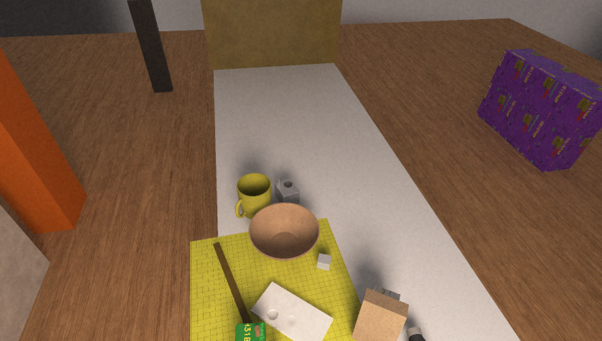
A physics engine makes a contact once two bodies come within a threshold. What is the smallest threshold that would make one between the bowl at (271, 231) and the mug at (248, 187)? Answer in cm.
1.5

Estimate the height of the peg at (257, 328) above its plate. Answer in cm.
2.7

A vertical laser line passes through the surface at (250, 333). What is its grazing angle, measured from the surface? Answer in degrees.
90

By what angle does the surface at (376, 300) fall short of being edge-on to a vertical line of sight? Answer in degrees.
78

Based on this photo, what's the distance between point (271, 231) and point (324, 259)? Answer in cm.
16.5

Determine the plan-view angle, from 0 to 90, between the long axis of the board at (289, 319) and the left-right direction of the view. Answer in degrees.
31

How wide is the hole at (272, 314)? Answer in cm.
2.4

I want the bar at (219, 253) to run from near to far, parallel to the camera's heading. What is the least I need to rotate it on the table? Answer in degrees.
30

